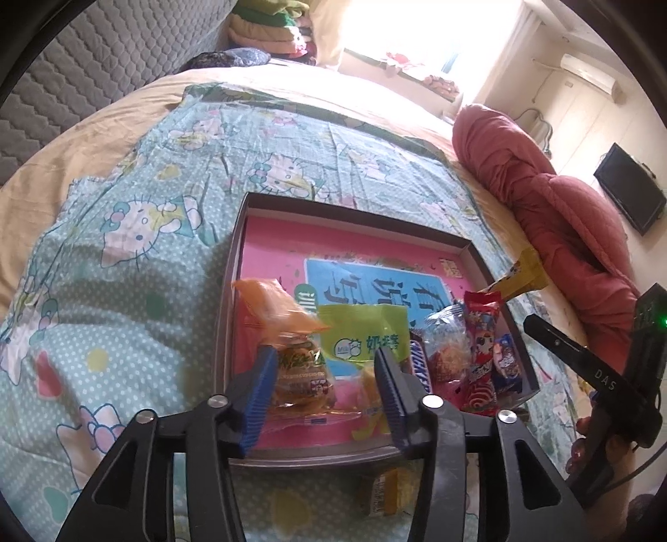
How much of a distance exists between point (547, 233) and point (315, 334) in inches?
30.66

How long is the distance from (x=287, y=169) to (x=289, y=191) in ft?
0.18

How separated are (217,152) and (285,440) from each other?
13.90 inches

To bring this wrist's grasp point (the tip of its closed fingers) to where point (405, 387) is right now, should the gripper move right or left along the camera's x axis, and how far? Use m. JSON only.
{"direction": "right", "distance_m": 0.027}

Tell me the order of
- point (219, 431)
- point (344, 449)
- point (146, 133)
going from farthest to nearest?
1. point (146, 133)
2. point (344, 449)
3. point (219, 431)

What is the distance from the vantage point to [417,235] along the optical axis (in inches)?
12.03

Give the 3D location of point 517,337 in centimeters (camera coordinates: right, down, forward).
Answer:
(22.2, 6.0, 24.0)

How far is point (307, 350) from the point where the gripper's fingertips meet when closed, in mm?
24

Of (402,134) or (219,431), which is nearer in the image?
(219,431)

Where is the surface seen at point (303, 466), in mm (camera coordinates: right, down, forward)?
(-13, 93, 109)

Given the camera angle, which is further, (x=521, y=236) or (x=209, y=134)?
(x=521, y=236)

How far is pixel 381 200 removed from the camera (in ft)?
1.18

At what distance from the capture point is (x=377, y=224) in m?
0.28

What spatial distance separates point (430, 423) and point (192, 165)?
34.9cm

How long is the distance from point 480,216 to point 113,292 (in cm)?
64.3

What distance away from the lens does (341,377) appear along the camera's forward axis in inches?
6.11

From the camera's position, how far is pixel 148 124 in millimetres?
290

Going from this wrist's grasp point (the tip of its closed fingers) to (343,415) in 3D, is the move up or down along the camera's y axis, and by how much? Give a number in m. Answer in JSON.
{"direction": "down", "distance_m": 0.043}

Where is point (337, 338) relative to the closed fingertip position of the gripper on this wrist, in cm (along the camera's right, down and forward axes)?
(0.6, -0.2, 2.9)

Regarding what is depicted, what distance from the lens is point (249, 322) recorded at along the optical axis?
0.543ft

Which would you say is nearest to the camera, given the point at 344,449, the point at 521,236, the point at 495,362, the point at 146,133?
the point at 344,449

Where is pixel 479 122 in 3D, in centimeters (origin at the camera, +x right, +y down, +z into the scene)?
(47.6, -51.8, 58.8)

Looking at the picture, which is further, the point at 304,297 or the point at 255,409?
the point at 304,297

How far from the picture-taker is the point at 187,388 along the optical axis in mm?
140

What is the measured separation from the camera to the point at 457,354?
0.19 meters

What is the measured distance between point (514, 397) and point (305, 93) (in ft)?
2.82

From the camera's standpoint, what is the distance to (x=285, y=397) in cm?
13.4
